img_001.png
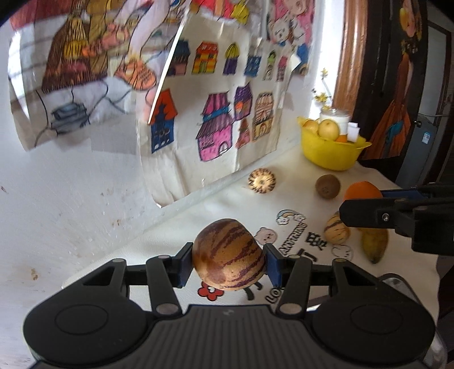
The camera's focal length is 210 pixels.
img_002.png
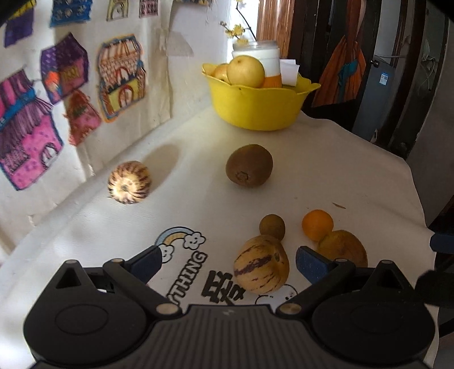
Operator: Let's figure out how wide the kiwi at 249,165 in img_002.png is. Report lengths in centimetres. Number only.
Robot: 5.4
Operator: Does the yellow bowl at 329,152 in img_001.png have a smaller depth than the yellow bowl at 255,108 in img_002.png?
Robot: No.
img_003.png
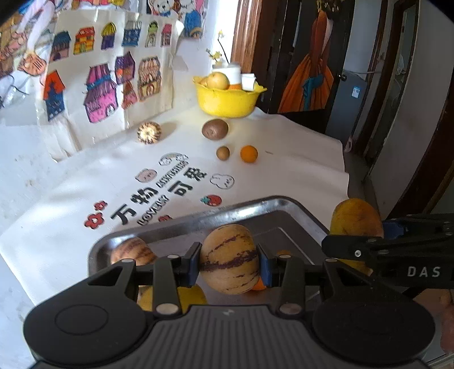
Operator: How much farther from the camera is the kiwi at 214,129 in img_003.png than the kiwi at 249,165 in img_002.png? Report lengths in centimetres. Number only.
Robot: 20.1
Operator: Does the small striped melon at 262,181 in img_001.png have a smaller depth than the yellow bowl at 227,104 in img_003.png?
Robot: Yes.
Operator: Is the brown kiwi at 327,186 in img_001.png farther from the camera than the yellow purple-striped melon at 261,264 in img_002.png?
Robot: Yes.
